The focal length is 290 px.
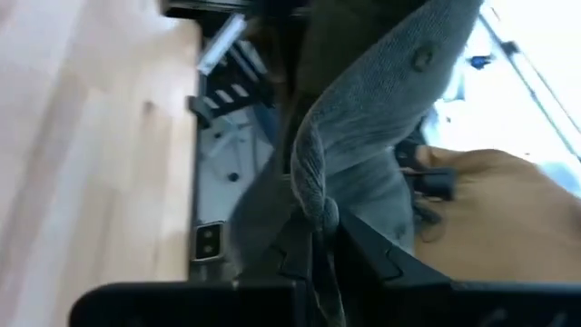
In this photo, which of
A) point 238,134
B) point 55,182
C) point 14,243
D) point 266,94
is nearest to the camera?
point 14,243

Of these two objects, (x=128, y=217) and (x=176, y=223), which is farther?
(x=176, y=223)

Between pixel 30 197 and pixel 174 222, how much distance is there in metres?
0.149

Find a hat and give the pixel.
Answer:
(381, 100)

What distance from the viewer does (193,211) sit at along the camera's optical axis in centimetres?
38.9

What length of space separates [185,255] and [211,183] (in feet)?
5.199

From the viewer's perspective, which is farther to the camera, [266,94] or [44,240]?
[266,94]

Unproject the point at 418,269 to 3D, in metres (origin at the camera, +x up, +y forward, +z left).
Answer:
(-0.022, 0.062, -0.027)

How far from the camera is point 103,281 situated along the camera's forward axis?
252 millimetres

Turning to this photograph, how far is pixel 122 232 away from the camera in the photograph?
0.927 feet

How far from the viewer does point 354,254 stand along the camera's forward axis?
7.3cm

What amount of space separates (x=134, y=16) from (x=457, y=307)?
1.608 feet

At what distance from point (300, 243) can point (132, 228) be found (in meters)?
0.279

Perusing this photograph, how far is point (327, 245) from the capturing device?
0.087 meters

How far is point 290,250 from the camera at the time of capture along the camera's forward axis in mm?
71

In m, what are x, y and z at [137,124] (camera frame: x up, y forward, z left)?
(0.049, 0.345, 0.183)

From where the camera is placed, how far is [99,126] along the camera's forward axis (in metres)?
0.296

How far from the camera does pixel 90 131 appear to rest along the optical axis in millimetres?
284
